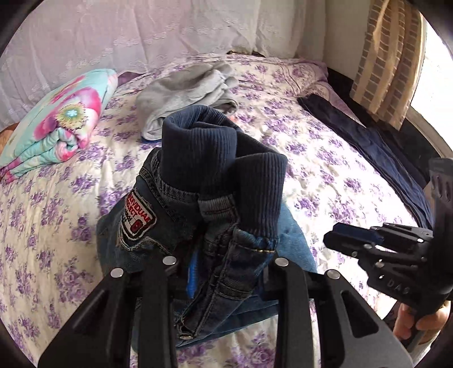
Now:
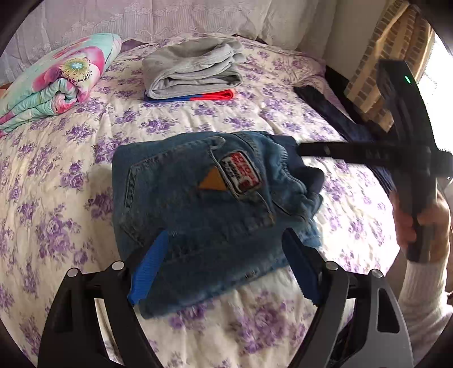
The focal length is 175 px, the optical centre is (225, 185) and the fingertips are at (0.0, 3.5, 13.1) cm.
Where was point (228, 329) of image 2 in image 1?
[225, 365]
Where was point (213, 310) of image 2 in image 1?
[212, 349]
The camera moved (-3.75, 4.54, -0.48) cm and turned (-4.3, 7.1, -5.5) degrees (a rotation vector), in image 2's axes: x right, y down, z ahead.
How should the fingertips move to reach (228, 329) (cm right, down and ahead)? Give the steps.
Match in image 1: (225, 365)
Lens distortion: too large to triangulate
Estimated depth ≈ 13.5 cm
Right of the camera ≈ 0.4 cm
Down from the camera ≈ 14.8 cm
From the fingertips = (right, down, depth) - fingertips = (0.4, 14.8, 13.5) - (0.0, 3.5, 13.1) = (0.4, 11.3, 0.4) cm
Between the fingers? no
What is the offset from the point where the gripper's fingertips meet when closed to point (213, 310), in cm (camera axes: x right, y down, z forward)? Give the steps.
Match in image 1: (212, 349)
Lens distortion: too large to triangulate
Estimated depth ≈ 14.7 cm
Right of the camera ≈ -1.2 cm
Down from the camera ≈ 12.9 cm
From the fingertips = (right, down, depth) - fingertips = (-1.2, 12.9, 14.7) - (0.0, 3.5, 13.1) = (-1.2, 9.4, 1.6) cm
Between the fingers? no
